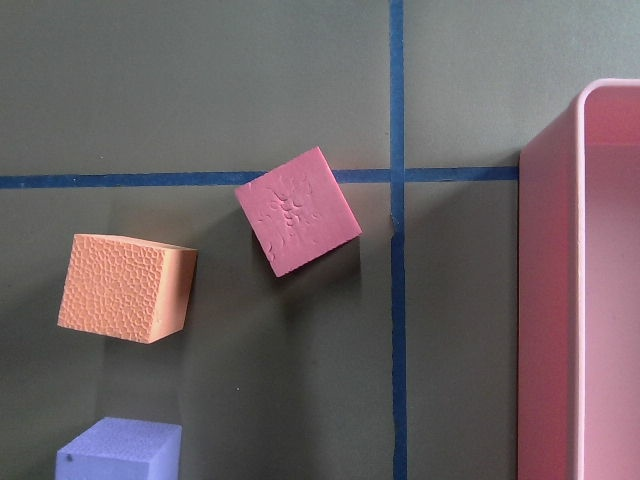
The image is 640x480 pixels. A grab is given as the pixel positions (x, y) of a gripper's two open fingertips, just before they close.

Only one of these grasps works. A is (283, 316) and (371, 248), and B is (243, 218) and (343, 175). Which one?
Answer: B

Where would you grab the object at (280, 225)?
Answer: [[249, 242], [355, 187]]

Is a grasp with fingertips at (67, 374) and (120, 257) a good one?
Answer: No

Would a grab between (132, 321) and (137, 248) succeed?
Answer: No

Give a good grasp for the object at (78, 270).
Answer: [[130, 349], [138, 220]]

